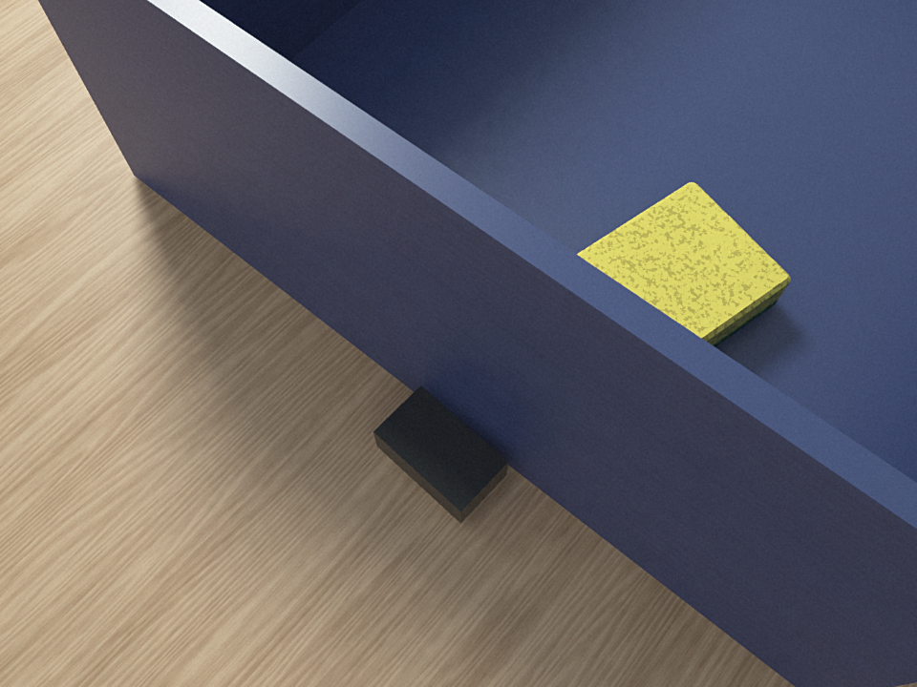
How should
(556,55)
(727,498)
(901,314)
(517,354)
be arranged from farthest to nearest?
(556,55)
(901,314)
(517,354)
(727,498)

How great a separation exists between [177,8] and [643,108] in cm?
27.1

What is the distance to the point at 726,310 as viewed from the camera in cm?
39.5

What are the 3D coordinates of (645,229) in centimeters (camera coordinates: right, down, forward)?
(8.7, -5.3, 41.3)

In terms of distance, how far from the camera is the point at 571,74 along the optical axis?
48.6cm

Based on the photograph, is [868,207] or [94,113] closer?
[868,207]

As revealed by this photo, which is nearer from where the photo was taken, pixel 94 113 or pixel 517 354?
pixel 517 354

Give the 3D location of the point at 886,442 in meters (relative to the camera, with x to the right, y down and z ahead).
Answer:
(0.190, 0.044, 0.393)

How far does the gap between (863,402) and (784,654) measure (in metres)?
0.13

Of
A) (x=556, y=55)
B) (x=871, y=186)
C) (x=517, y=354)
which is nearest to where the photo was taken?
(x=517, y=354)

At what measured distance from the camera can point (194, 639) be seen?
0.36 meters

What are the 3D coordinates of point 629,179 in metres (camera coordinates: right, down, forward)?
(0.088, -0.084, 0.455)

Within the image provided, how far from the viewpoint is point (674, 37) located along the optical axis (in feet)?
1.63

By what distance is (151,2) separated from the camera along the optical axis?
282 millimetres

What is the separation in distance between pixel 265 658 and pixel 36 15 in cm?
38.7

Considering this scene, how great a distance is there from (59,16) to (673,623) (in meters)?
0.35

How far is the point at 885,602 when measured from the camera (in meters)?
0.25

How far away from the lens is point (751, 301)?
15.62 inches

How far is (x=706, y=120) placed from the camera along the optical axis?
472mm

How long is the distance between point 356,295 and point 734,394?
0.587ft

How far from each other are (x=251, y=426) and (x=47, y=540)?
97 millimetres

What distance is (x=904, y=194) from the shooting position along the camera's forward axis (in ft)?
1.48
